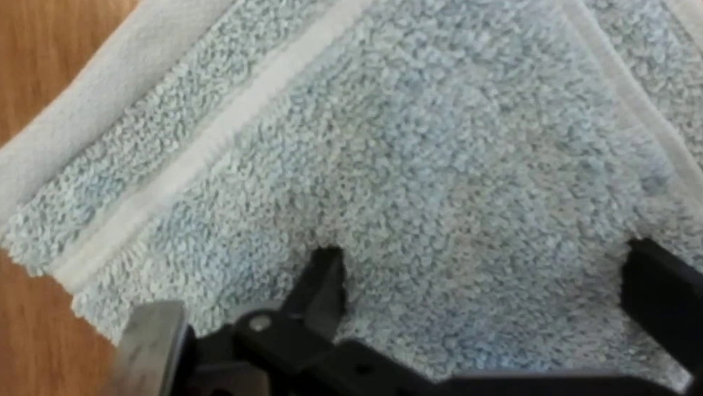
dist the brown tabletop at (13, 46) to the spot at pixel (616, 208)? In the real scene, the brown tabletop at (13, 46) and the spot at pixel (616, 208) are separated by 6.7 in, point to point.
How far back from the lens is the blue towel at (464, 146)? In this image, the depth of the blue towel at (464, 146) is roughly 5.6 in.
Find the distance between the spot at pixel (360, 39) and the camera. The distance between the lens and the spot at pixel (360, 39) is 5.4 in.
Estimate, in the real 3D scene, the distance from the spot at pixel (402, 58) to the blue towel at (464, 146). Going straight from the spot at pixel (402, 58) to the blue towel at (464, 146) covers 1.1 in.
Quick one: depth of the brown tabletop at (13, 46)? In this image, the depth of the brown tabletop at (13, 46) is roughly 5.9 in.
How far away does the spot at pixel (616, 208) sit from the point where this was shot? The z-distance from the camera to the spot at pixel (616, 208) is 5.5 in.
